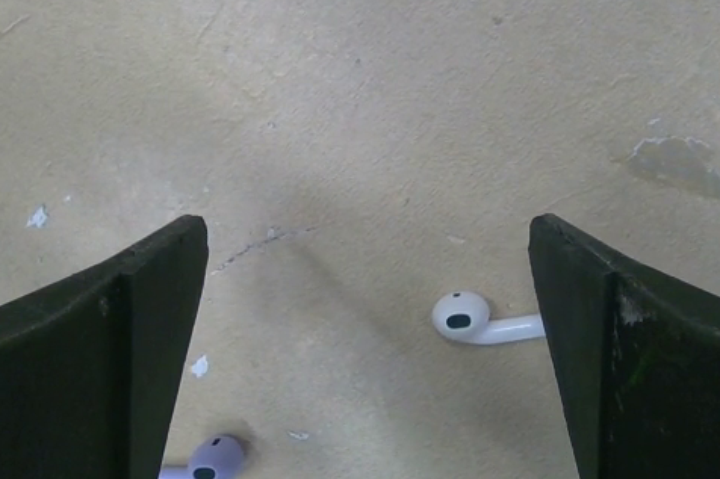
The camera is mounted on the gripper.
[request] Say whether the arm needs to shift left or right to align with the lilac earbud at <207, 458>.
[1] right
[2] left
[reply] 2
[request] what's the side-to-side gap from the fingers to the white earbud at <465, 316>
[1] right 0.028 metres
[2] left 0.028 metres
[reply] 1
